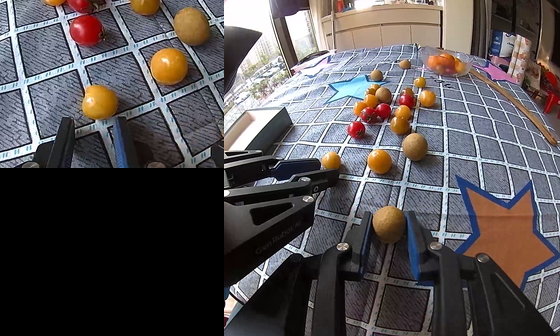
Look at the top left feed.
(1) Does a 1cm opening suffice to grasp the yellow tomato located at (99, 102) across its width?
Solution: no
